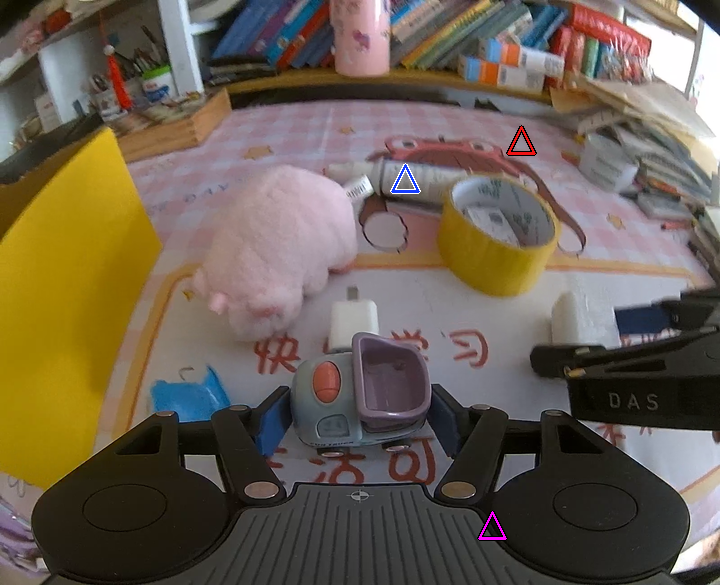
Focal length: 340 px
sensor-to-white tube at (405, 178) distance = 251 mm
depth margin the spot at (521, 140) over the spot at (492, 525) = 323 mm
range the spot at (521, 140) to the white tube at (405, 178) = 249 mm
